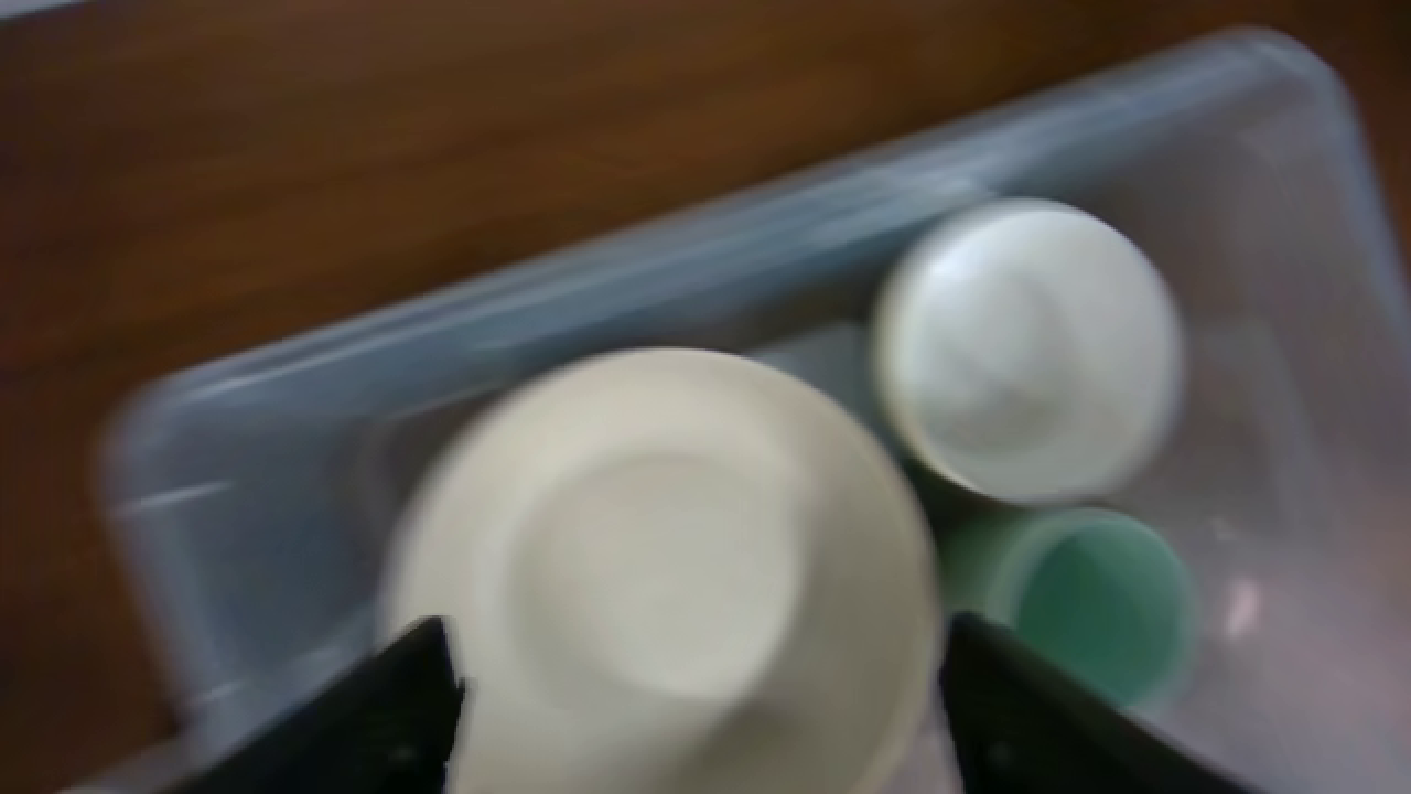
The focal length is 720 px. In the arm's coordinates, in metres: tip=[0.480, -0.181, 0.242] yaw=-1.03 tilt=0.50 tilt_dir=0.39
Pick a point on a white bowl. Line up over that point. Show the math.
White bowl: pixel (664, 548)
Where the gripper would land: (664, 496)
Gap right in the image ≈ 0.000 m
Gap up in the image ≈ -0.023 m
Image right, in the arm's axes = (cos(yaw), sin(yaw)) = (cos(-1.03), sin(-1.03)) = (0.515, -0.857)
Image up, in the arm's axes = (-sin(yaw), cos(yaw)) = (0.857, 0.515)
Move = gap right × image right + gap up × image up = 0.000 × (0.515, -0.857) + (-0.023) × (0.857, 0.515) = (-0.020, -0.012) m
New position = tip + move = (0.480, -0.181) + (-0.020, -0.012) = (0.460, -0.193) m
Length of the move = √((-0.020)² + (-0.012)²) = 0.023 m
Already lined up (within 0.02 m)? 0.023 ≥ 0.02, so no
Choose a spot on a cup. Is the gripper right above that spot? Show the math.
Cup: pixel (1070, 574)
Where the gripper would land: (664, 496)
Gap right in the image ≈ 0.173 m
Gap up in the image ≈ -0.033 m
Image right, in the arm's axes = (cos(yaw), sin(yaw)) = (cos(-1.03), sin(-1.03)) = (0.515, -0.857)
Image up, in the arm's axes = (-sin(yaw), cos(yaw)) = (0.857, 0.515)
Move = gap right × image right + gap up × image up = 0.173 × (0.515, -0.857) + (-0.033) × (0.857, 0.515) = (0.061, -0.165) m
New position = tip + move = (0.480, -0.181) + (0.061, -0.165) = (0.541, -0.346) m
Length of the move = √(0.061² + (-0.165)²) = 0.176 m
Lined up (within 0.02 m)? 0.176 ≥ 0.02, so no
